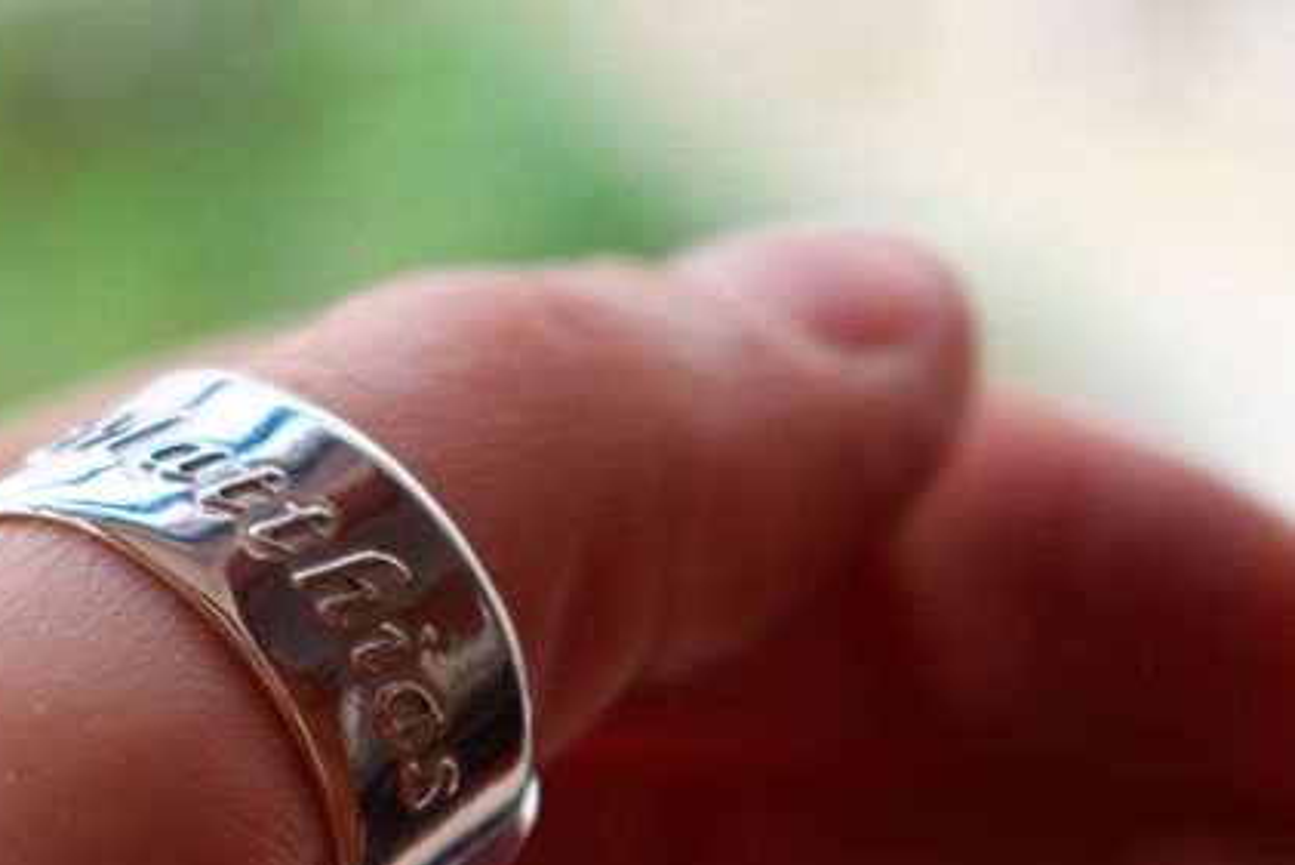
Tell me the distance from the camera to the silver ring near column 321, row 623. [m] Answer: Roughly 0.099 m
If I drew a straight line from the point at column 868, row 275 to the point at column 392, row 734, how long would it be in m? Answer: Roughly 0.048 m
How much deeper does the point at column 868, row 275 sit in the image than the point at column 207, row 860 in m? Answer: Roughly 0.044 m
what is distance of the point at column 392, row 734 to the camera
[m] Answer: Roughly 0.099 m
what depth is the point at column 527, row 386 at
[m] Answer: Roughly 0.113 m
